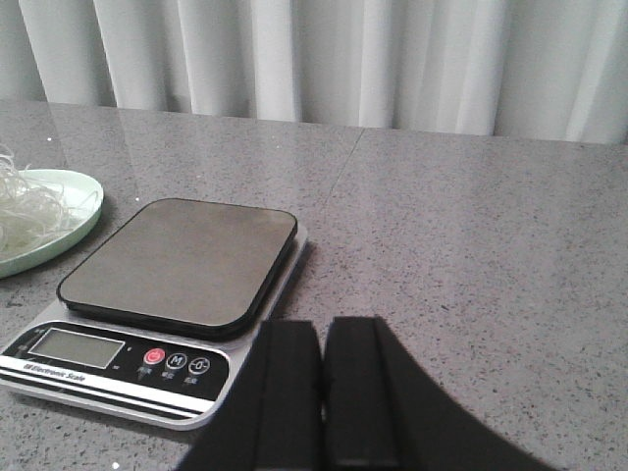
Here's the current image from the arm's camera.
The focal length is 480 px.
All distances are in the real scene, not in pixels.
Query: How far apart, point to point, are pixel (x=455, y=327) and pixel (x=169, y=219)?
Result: 23.9 cm
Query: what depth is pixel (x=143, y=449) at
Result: 26.2 cm
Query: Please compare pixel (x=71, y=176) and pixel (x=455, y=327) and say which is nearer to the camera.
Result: Pixel (x=455, y=327)
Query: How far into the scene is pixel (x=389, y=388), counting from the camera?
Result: 8.4 cm
